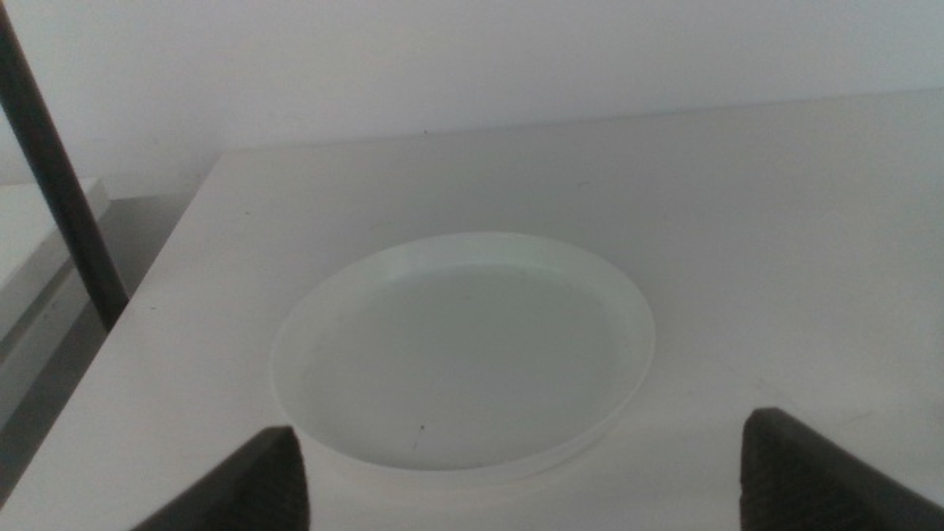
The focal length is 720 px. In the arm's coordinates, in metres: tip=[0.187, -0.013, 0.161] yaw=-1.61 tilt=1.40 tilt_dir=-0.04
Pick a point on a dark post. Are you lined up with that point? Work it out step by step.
Dark post: at (57, 159)
Going straight down, the gripper lands: below the image
Offset right in the image ≈ -0.242 m
Offset up in the image ≈ 0.281 m
Image right, in the arm's axes = (cos(yaw), sin(yaw)) = (cos(-1.61), sin(-1.61)) = (-0.039, -0.999)
Image up, in the arm's axes = (-sin(yaw), cos(yaw)) = (0.999, -0.039)
Move = offset right × image right + offset up × image up = -0.242 × (-0.039, -0.999) + 0.281 × (0.999, -0.039) = (0.290, 0.231) m
Target = tip + move = (0.187, -0.013) + (0.290, 0.231) = (0.477, 0.218) m
Length of the move = √(0.290² + 0.231²) = 0.371 m
Lined up (within 0.02 m)? 0.371 ≥ 0.02, so no
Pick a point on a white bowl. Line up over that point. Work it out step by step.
White bowl: at (461, 349)
Going straight down, the gripper lands: below the image
Offset right in the image ≈ -0.031 m
Offset up in the image ≈ 0.211 m
Image right, in the arm's axes = (cos(yaw), sin(yaw)) = (cos(-1.61), sin(-1.61)) = (-0.039, -0.999)
Image up, in the arm's axes = (-sin(yaw), cos(yaw)) = (0.999, -0.039)
Move = offset right × image right + offset up × image up = -0.031 × (-0.039, -0.999) + 0.211 × (0.999, -0.039) = (0.212, 0.023) m
Target = tip + move = (0.187, -0.013) + (0.212, 0.023) = (0.399, 0.010) m
Length of the move = √(0.212² + 0.023²) = 0.213 m
Lined up to begin with (within 0.02 m)? 0.213 ≥ 0.02, so no
